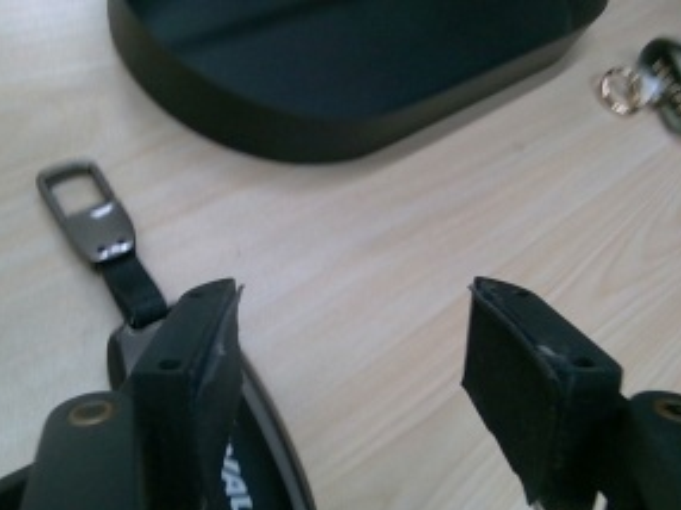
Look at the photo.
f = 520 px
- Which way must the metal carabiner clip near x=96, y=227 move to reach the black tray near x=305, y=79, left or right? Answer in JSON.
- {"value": "right"}
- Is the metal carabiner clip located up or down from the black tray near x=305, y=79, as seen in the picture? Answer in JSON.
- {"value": "down"}
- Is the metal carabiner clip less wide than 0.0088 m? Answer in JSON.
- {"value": false}
